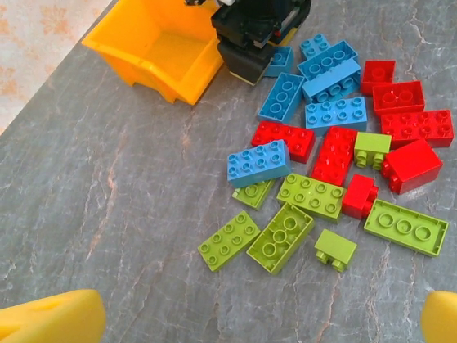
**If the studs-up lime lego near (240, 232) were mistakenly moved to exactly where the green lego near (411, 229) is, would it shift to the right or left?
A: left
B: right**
B: right

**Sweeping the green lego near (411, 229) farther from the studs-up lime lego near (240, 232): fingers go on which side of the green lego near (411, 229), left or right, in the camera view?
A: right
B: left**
B: left

